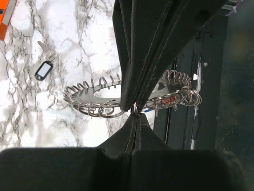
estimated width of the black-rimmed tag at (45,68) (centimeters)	2.4
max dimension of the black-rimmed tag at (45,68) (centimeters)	5.1
